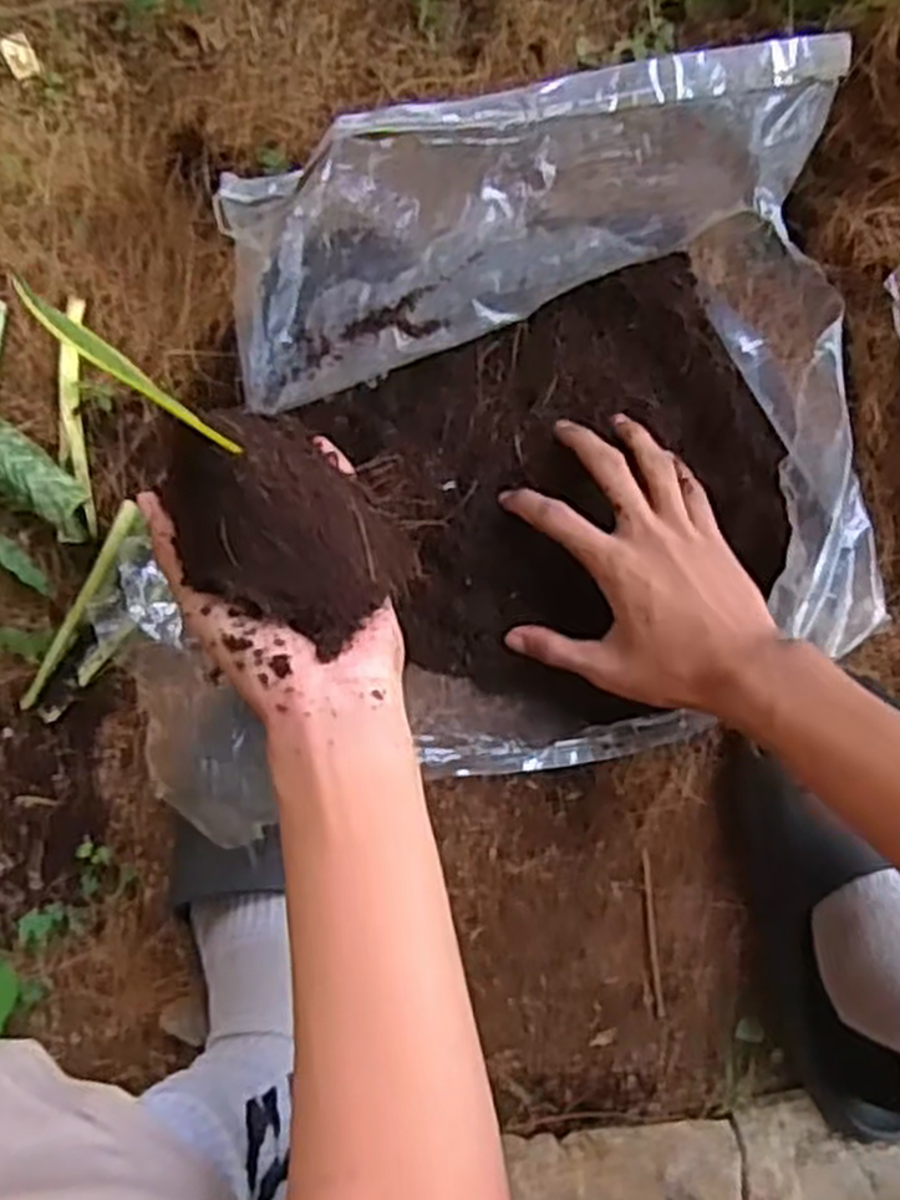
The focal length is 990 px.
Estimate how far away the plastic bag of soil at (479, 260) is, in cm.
54.0
